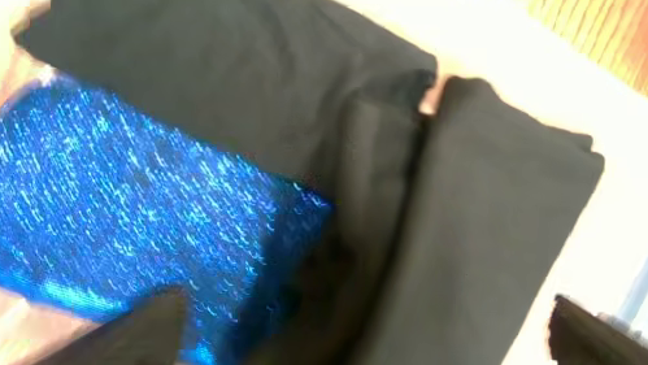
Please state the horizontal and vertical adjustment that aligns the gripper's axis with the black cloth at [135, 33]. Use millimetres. 116 millimetres to the left, then 35 millimetres up
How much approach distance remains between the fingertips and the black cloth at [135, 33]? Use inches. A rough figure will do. 6 inches
